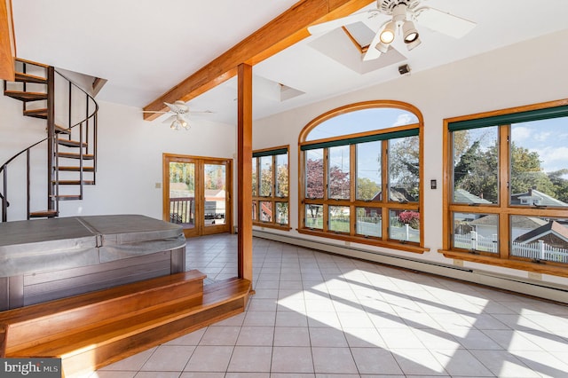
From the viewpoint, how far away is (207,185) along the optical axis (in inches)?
267

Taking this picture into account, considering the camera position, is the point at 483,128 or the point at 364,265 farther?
the point at 364,265

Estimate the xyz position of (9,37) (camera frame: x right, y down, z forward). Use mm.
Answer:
(-2601, -1433, 2406)

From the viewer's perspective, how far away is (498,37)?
9.91 feet

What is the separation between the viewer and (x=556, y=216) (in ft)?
9.70

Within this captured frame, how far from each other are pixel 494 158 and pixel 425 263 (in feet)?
5.71

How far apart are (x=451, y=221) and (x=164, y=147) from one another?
5880 mm

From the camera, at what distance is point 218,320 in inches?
101

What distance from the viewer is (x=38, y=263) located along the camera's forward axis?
1.86 m

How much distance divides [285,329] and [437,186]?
2.96 meters

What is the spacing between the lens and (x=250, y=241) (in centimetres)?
324

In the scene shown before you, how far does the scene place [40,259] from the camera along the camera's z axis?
187 centimetres

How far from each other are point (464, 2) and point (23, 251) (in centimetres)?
429

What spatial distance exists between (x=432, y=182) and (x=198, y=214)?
5.31 meters

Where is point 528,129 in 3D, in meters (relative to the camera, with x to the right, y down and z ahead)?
(3.04, -0.73, 3.16)

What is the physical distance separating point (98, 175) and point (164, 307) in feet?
13.0

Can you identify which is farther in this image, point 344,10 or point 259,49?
point 259,49

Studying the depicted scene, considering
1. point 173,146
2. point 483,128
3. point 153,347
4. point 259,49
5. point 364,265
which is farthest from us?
point 173,146

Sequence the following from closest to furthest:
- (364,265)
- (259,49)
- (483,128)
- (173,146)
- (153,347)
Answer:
(153,347)
(259,49)
(483,128)
(364,265)
(173,146)

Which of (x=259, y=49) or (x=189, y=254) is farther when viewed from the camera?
(x=189, y=254)

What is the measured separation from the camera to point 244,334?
2.35m

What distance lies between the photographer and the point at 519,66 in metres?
3.11

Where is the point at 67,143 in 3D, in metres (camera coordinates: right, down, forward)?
(-3.38, -0.71, 3.97)
